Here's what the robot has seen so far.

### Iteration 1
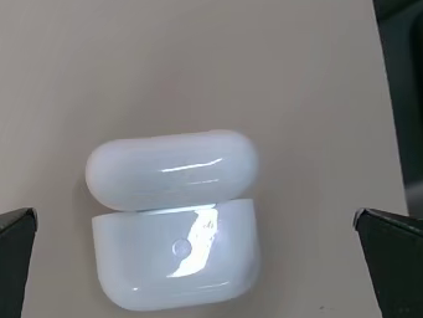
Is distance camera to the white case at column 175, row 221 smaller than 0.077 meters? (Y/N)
N.

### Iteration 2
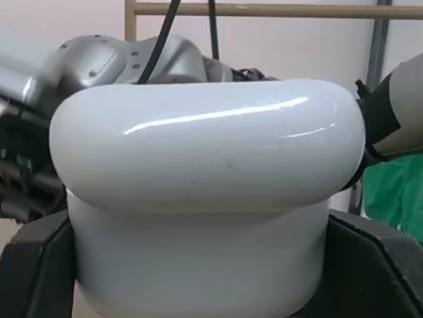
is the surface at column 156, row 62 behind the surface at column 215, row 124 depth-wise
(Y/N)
Y.

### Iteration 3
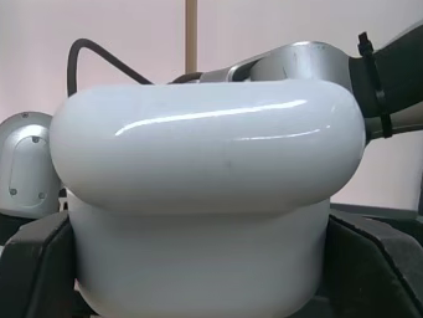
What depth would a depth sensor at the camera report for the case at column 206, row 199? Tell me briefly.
Approximately 0.079 meters.
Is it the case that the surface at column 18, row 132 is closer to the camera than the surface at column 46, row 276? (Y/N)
N.
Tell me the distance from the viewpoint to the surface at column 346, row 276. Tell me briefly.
Looks like 0.090 meters.
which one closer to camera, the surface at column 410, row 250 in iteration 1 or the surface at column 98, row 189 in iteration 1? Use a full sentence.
The surface at column 410, row 250 in iteration 1 is nearer the lens.
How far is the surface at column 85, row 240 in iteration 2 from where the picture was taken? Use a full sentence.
The surface at column 85, row 240 in iteration 2 sits about 0.091 meters away.
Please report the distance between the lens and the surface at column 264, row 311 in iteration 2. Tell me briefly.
Roughly 0.093 meters from the viewpoint.
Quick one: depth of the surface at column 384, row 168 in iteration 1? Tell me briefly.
The depth is 0.149 meters.
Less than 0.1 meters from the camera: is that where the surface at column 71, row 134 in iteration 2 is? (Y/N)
Y.
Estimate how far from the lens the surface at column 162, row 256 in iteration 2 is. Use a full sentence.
The camera is 0.089 meters from the surface at column 162, row 256 in iteration 2.
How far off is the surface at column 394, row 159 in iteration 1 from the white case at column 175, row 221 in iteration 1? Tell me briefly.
0.069 meters
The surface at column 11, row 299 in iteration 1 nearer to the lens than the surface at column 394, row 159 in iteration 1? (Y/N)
Y.
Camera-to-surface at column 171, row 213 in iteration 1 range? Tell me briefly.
Estimated at 0.133 meters.
